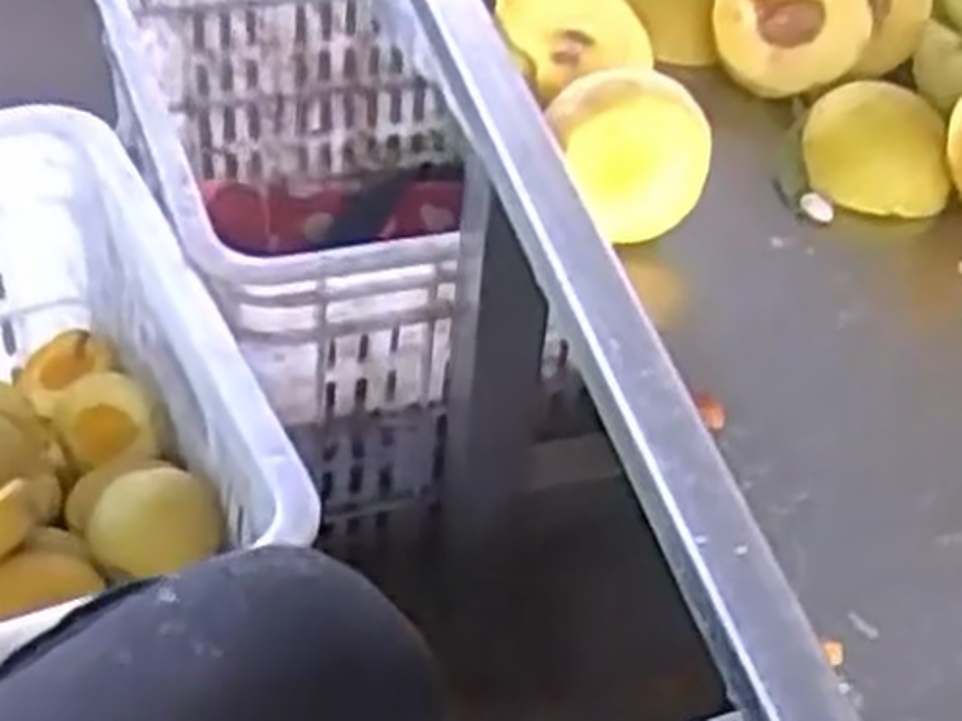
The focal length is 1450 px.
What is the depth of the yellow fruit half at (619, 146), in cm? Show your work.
Endpoints: (588, 74), (668, 233)
True size ≈ 6.3 cm
Size in the image = √((668 − 588)² + (233 − 74)²) = 178 px
Distance from the camera = focal length × true size ÷ size in the image = 1450 × 6.3 ÷ 178 = 51.3 cm
